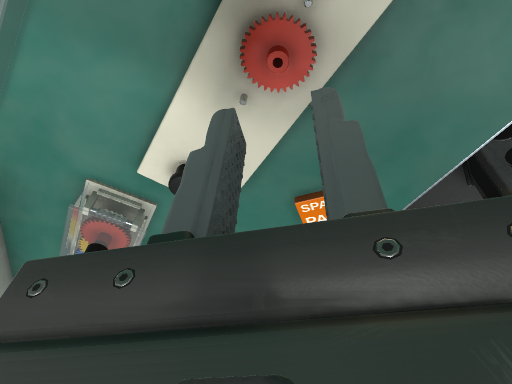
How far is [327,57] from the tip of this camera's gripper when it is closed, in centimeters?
7.4

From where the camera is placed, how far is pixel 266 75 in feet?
0.641

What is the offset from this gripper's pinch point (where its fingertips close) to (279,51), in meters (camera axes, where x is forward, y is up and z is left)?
(0.028, 0.041, -0.003)

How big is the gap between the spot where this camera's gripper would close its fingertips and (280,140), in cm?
9.7

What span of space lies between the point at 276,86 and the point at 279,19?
3.6cm

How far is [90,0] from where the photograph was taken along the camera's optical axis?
7.56 inches

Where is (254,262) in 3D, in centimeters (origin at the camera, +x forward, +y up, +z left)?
(6.3, -1.3, 0.0)

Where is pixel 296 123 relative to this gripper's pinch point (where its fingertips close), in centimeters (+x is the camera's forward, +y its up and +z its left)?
(8.7, 1.6, -1.9)

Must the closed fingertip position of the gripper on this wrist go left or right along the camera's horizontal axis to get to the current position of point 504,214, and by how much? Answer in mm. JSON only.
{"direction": "right", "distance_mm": 33}

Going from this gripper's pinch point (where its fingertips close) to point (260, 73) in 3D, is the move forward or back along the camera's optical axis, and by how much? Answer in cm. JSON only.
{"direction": "forward", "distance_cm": 4.6}

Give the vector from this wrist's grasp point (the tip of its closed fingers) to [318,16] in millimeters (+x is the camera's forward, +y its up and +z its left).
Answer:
(35, 62, -24)

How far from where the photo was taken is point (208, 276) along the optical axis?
0.064m

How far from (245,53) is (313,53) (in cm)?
3.7

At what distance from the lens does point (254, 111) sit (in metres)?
0.223

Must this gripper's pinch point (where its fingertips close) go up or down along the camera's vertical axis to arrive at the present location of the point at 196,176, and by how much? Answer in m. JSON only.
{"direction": "down", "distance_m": 0.026}

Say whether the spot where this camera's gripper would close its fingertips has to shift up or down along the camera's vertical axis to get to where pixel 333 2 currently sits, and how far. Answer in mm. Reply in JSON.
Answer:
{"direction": "up", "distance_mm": 67}

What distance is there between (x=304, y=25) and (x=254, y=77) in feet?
0.125

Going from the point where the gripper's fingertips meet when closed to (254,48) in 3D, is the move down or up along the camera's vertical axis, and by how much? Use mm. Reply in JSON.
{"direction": "up", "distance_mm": 46}

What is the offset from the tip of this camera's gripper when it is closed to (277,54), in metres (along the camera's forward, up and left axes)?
(0.029, 0.040, -0.002)

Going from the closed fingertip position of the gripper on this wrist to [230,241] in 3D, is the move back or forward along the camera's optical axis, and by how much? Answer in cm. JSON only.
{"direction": "back", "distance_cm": 8.0}
